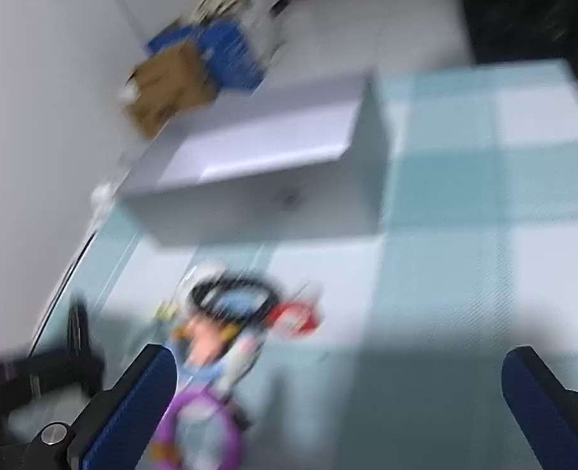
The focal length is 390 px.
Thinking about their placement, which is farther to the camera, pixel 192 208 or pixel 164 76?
pixel 164 76

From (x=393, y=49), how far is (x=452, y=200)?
1.305 m

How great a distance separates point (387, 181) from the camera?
25.5 centimetres

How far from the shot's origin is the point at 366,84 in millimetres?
229

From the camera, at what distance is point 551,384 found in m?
0.073

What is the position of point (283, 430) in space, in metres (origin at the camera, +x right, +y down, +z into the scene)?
(-0.005, 0.094, 0.172)

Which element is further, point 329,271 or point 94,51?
point 94,51

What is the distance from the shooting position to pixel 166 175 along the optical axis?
319mm

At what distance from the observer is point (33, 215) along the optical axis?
96.5cm

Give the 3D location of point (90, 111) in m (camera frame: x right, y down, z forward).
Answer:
(-0.661, -0.395, 1.121)

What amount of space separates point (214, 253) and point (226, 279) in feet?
0.145

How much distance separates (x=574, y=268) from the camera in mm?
156

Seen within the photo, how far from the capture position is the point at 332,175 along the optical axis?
0.648 feet

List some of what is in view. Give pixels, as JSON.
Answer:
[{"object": "purple ring", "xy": [198, 442]}]

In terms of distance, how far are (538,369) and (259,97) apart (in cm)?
26.2

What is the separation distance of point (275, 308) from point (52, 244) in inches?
42.70

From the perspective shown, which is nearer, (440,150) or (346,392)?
(346,392)

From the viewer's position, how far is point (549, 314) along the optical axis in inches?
5.91
